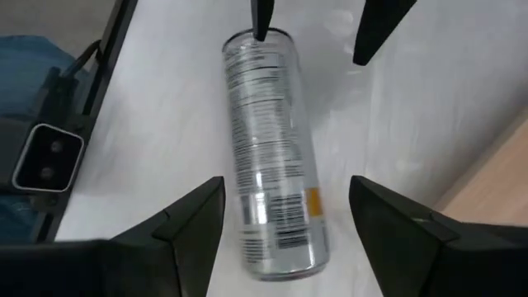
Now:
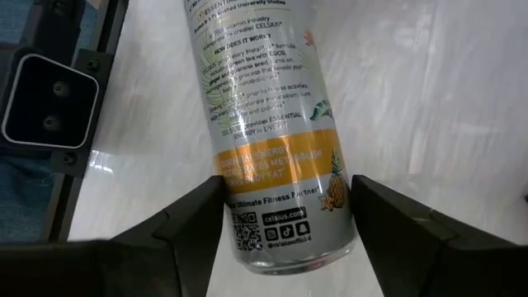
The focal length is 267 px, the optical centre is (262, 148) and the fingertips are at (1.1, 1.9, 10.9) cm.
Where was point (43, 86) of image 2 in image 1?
[44, 145]
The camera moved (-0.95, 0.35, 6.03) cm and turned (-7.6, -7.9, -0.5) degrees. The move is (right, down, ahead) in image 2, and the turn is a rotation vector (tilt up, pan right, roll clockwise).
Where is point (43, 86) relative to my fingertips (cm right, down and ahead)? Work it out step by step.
Same point in image 1: (44, 145)
Lens distortion: small
Corrected for the turn = (44, 145) rotated by (7.6, 7.9, 0.5) degrees = (98, 110)
Parallax in x = 98 − 43 = 55 px
Pixels from centre = 98 − 262 = -164 px
Depth = (focal length × move right − pixels from centre × move ahead) ÷ parallax = (267 × (-0.95) − (-164) × 6.03) ÷ 55 = (-253.65 − (-988.92)) ÷ 55 = 735.27 ÷ 55 = 13.4 cm
Right of the camera ≈ -11.2 cm
Down from the camera ≈ -3.2 cm
From the fingertips = (right, down, depth) − fingertips = (-11.2, -3.2, 13.4) − (1.1, 1.9, 10.9) = (-12.3, -5.1, 2.5) cm
Between the fingers? no
